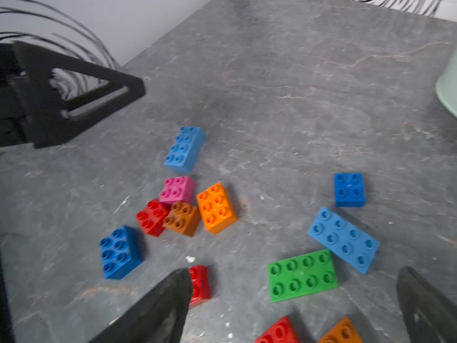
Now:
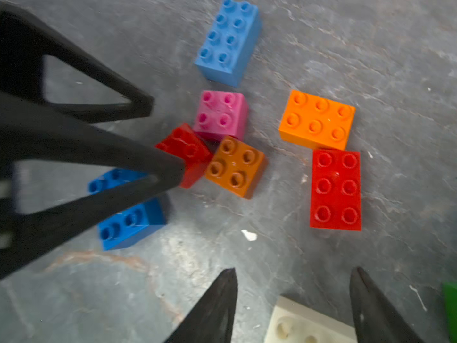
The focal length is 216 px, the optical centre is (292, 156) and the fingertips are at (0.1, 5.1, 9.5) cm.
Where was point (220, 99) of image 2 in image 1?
[174, 181]
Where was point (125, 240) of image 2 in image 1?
[117, 271]
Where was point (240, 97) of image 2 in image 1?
[186, 178]
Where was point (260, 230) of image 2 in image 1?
[197, 254]
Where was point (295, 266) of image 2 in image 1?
[215, 273]
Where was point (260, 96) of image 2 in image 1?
[202, 175]
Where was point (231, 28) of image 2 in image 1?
[183, 142]
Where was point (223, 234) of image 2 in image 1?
[175, 261]
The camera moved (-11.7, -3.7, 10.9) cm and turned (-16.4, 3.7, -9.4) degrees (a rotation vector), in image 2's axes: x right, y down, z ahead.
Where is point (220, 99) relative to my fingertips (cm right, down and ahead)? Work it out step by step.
Match in image 1: (174, 181)
Lens distortion: small
Without the rotation = (174, 181) rotated by (16.4, -3.7, 9.4) degrees = (155, 96)
Disparity in x = 155 − 220 = -65 px
Pixels from centre = 155 − 292 = -137 px
Depth = (focal length × move right − pixels from centre × move ahead) ÷ disparity = (216 × (-11.7) − (-137) × 10.9) ÷ (-65) = (-2527.2 − (-1493.3)) ÷ (-65) = -1033.9 ÷ (-65) = 15.9 cm
Right of the camera ≈ -5.4 cm
Down from the camera ≈ -3.9 cm
From the fingertips = (right, down, depth) − fingertips = (-5.4, -3.9, 15.9) − (0.1, 5.1, 9.5) = (-5.5, -9.0, 6.4) cm
Between the fingers? no
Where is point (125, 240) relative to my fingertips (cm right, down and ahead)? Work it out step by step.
Match in image 1: (117, 271)
Lens distortion: small, but non-square pixels can throw off triangulation
Depth by eye ≈ 14.1 cm
Right of the camera ≈ -10.9 cm
Down from the camera ≈ 5.1 cm
From the fingertips = (right, down, depth) − fingertips = (-10.9, 5.1, 14.1) − (0.1, 5.1, 9.5) = (-11.0, 0.0, 4.6) cm
Between the fingers? no
